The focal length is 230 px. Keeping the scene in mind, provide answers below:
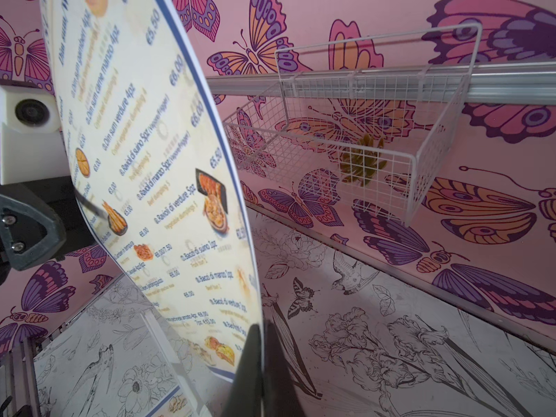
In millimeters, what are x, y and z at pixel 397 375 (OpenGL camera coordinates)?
(210, -276, -440)

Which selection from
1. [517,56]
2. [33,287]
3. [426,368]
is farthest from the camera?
[33,287]

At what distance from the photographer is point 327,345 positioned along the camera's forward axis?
49.2 cm

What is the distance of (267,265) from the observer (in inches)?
25.67

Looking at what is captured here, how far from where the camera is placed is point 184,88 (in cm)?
7.6

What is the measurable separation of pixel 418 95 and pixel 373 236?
338mm

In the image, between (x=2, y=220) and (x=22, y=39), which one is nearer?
(x=2, y=220)

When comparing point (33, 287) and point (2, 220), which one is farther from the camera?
point (33, 287)

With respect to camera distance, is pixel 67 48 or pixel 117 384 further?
pixel 117 384

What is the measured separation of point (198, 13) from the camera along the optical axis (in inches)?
18.85

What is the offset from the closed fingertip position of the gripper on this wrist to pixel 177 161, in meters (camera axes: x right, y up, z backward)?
(-0.036, 0.068, 0.000)

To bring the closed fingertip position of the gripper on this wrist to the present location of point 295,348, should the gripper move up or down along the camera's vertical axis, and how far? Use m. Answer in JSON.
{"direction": "down", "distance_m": 0.224}

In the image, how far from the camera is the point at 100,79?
102 mm

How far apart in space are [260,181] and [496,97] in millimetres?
560

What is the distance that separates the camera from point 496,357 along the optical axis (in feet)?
1.413

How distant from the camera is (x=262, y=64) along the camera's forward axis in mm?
463

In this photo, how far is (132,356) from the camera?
1.832 ft

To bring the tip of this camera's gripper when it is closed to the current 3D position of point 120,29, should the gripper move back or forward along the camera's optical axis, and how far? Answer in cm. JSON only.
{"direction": "back", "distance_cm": 1.8}

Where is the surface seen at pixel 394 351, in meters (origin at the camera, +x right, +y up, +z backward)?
(0.217, -0.251, -0.464)

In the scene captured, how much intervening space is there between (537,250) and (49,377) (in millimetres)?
1048

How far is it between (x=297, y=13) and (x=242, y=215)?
1.328 feet

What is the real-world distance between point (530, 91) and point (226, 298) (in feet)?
1.135

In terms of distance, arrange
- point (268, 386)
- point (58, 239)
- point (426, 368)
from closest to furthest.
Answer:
point (268, 386)
point (58, 239)
point (426, 368)

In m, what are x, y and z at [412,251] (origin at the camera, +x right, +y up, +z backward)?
(0.286, -0.086, -0.529)

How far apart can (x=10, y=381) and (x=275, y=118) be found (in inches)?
36.81

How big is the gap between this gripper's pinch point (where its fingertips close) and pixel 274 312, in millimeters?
498

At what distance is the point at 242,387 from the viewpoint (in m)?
0.064
